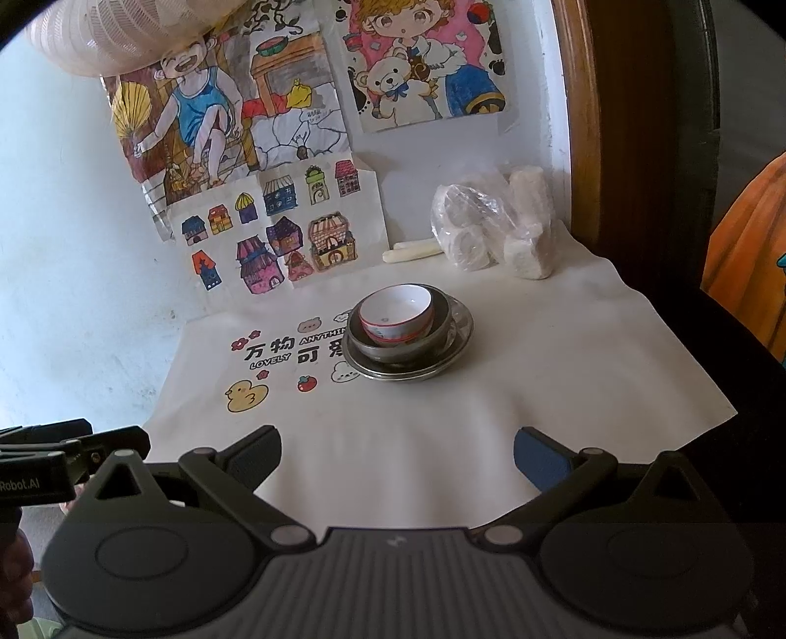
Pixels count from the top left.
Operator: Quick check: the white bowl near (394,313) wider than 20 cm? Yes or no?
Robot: no
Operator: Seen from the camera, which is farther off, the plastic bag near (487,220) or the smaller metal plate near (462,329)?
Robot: the plastic bag
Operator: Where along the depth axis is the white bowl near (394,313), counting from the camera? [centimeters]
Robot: 43.0 cm
